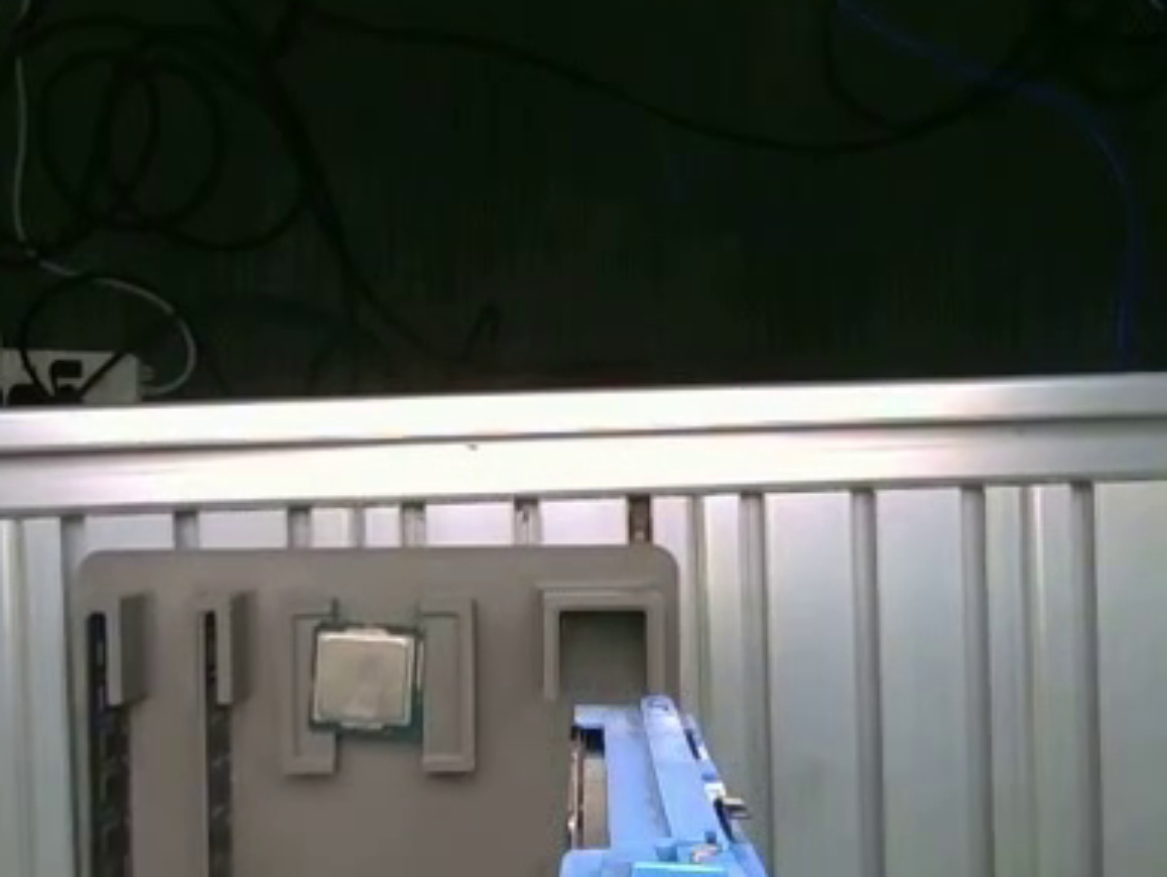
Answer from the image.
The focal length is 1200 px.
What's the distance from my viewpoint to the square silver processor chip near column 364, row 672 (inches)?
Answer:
Depth: 15.7 inches.
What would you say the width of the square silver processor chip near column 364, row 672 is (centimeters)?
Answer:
About 3.3 centimeters.
